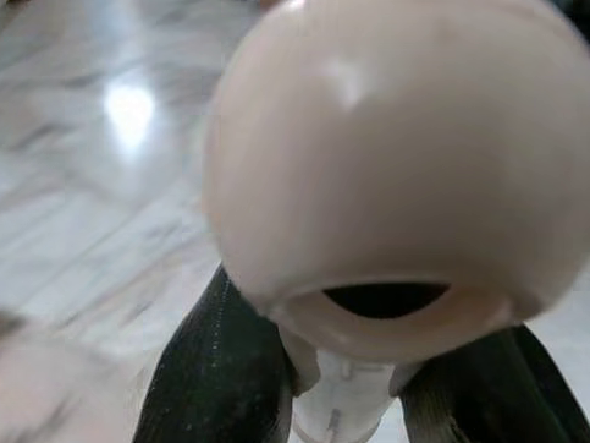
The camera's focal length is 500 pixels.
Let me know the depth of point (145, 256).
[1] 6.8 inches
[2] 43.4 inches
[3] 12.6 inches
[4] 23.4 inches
[2]
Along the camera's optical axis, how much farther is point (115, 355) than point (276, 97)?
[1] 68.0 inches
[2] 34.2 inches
[2]
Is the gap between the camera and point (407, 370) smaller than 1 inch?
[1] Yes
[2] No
[2]
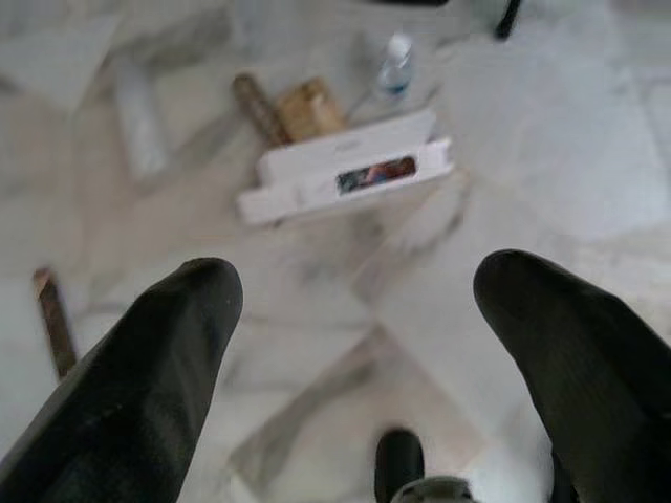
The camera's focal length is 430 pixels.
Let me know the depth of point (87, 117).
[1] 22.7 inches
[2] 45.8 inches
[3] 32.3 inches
[3]
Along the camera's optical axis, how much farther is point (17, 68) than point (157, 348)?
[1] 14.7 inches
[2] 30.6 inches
[2]
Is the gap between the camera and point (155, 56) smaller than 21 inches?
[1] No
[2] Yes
[1]
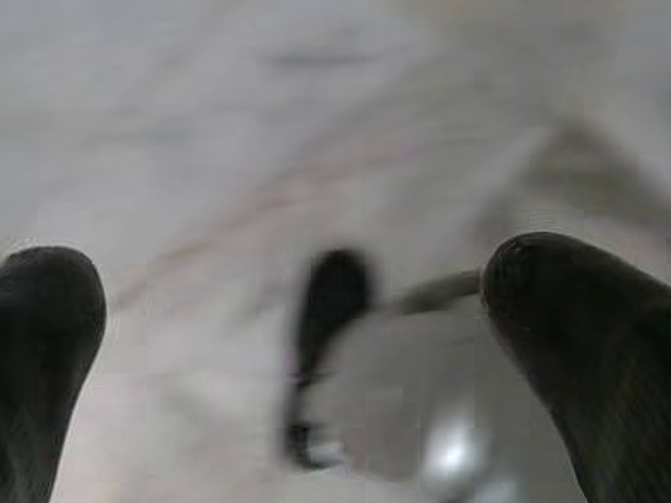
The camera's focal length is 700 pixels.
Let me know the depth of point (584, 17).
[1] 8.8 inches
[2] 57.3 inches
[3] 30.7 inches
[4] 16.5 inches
[3]
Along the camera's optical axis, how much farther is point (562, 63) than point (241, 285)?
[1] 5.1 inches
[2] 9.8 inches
[1]
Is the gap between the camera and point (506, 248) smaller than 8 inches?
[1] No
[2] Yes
[2]
